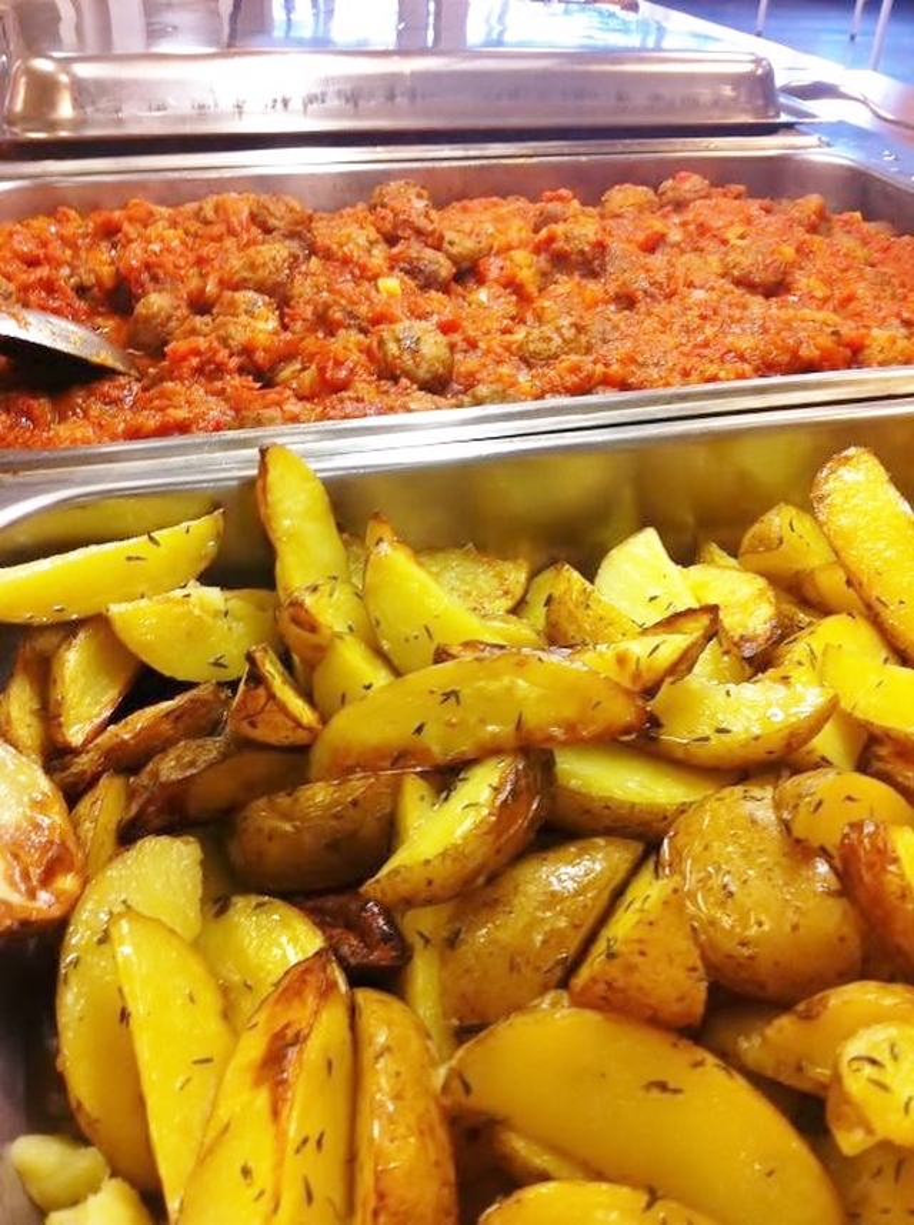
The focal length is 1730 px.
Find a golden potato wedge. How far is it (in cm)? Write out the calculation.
Location: (102, 1001)
Edges: (113, 1170), (144, 838)
Size in pixels = √((144 - 113)² + (1170 - 838)²) = 333 px
Physical size ≈ 6.9 cm
Depth = focal length × physical size / size in pixels = 1730 × 6.9 / 333 = 35.8 cm
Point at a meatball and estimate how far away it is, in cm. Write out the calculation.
Location: (414, 354)
Edges: (377, 333), (452, 376)
Size in pixels = √((452 - 377)² + (376 - 333)²) = 86 px
Physical size ≈ 3.0 cm
Depth = focal length × physical size / size in pixels = 1730 × 3.0 / 86 = 60.3 cm
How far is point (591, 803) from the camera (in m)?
0.39
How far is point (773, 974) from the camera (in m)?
0.36
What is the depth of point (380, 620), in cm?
42.3
